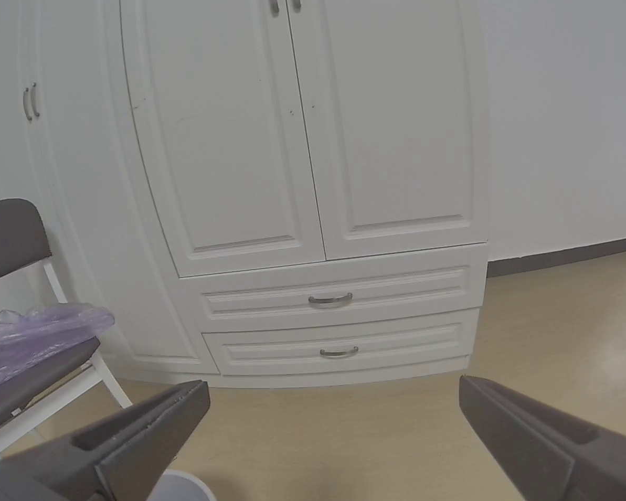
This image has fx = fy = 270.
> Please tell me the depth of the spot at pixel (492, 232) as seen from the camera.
1122 millimetres, roughly.
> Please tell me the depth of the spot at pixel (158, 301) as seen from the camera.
739 millimetres, roughly.
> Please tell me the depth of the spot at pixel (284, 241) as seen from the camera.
633 millimetres, roughly.
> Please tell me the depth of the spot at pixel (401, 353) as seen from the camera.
733 millimetres, roughly.
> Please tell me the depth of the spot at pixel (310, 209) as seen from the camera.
598 millimetres, roughly.
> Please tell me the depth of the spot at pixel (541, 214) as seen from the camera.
1063 millimetres, roughly.
